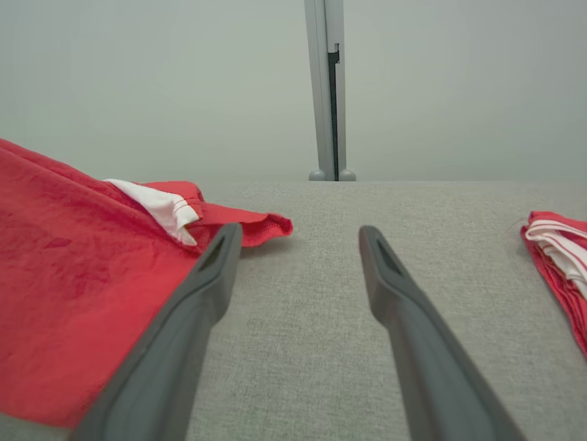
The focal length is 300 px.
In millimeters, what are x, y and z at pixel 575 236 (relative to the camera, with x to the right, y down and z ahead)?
(215, 12, 217)

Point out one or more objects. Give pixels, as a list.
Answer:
- garment [24, 256]

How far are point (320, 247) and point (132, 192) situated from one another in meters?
0.160

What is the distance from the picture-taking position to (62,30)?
670mm

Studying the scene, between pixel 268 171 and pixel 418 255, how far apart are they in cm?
54.3

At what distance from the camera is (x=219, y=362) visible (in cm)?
19.5

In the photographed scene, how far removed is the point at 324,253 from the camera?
0.271 m

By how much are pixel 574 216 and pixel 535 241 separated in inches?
4.20

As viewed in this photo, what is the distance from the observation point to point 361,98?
600 mm

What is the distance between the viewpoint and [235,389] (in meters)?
0.181

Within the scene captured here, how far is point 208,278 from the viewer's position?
8.2 cm

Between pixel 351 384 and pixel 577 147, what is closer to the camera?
pixel 351 384

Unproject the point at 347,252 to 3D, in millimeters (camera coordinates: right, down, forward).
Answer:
(48, 28, 268)

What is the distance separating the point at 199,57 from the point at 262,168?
0.272 meters

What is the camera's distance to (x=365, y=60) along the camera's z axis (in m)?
0.558

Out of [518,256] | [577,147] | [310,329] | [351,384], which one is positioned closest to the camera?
[351,384]

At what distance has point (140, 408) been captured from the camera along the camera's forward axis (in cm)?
5.4

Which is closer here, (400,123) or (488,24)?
(488,24)
